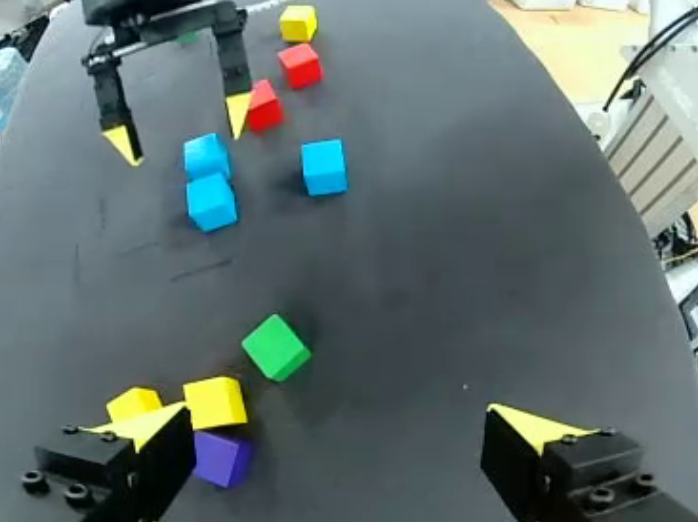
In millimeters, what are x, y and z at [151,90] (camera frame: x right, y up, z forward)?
(-221, 193, 384)

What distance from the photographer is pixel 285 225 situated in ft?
1.01

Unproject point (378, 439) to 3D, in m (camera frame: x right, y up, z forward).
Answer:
(0.020, -0.117, 0.245)

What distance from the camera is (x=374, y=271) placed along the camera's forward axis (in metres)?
0.29

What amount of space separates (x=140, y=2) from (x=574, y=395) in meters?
0.39

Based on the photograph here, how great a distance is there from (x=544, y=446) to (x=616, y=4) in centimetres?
249.3

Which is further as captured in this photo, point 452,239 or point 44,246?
point 44,246

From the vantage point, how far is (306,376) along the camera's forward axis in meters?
0.26

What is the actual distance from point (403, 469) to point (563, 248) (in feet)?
0.67

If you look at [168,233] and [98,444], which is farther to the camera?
[168,233]

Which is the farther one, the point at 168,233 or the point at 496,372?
the point at 168,233

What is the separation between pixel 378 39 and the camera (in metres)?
0.38

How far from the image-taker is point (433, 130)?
0.33 metres

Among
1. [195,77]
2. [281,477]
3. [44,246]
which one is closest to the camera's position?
[281,477]

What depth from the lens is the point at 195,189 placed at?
29.2 centimetres

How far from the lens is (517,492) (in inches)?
3.25

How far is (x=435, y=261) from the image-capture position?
28.8cm

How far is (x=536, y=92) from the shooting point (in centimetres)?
34.3

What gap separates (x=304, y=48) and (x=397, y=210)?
18.4cm

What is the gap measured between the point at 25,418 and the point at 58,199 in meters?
0.23

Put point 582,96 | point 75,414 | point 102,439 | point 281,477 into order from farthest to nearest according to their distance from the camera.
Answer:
point 582,96, point 75,414, point 281,477, point 102,439

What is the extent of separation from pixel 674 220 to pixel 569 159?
0.41 meters

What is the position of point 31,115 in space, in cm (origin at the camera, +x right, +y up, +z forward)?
(-44.5, 20.8, 40.7)
